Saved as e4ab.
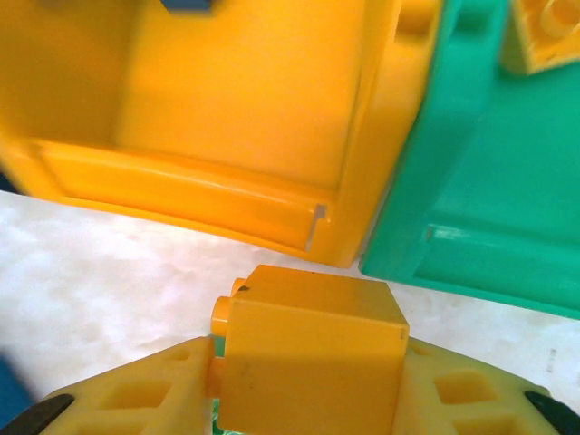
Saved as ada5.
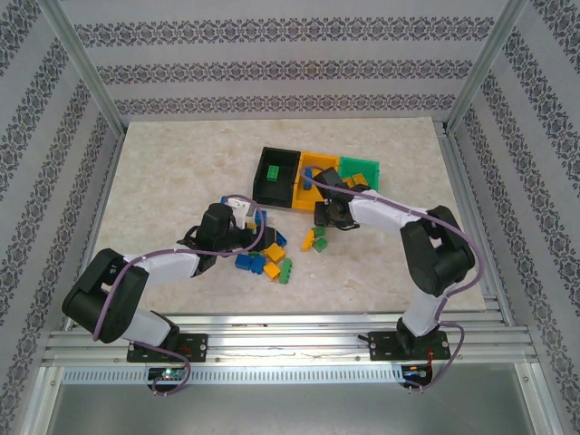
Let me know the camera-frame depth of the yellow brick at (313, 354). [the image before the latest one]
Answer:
74 mm
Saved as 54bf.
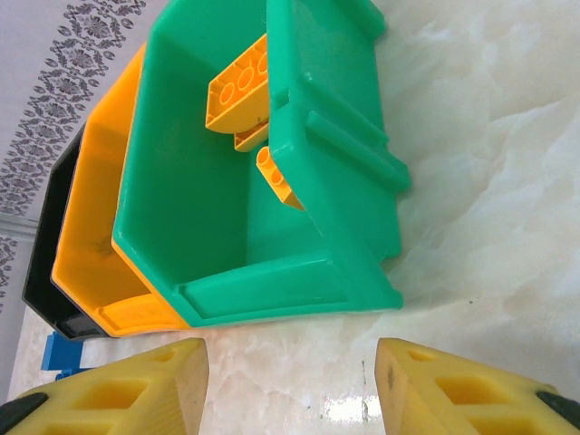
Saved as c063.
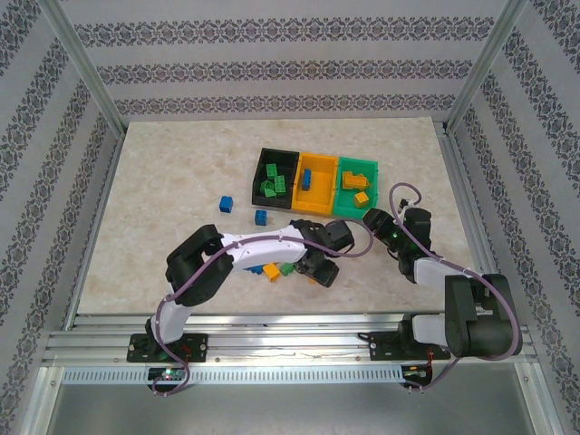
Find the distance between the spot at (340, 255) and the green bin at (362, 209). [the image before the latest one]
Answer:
22 mm
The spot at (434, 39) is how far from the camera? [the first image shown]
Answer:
66 mm
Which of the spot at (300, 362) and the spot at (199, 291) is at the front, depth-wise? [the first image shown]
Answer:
the spot at (300, 362)
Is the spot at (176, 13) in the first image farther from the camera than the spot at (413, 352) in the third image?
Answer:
yes
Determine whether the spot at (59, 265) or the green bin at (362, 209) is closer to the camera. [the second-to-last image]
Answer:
the green bin at (362, 209)
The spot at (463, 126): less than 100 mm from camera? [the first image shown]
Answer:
yes
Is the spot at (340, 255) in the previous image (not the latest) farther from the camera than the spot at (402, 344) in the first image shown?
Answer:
yes
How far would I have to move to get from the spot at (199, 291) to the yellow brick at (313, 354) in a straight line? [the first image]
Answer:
93 mm
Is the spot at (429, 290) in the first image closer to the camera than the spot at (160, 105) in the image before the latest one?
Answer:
yes
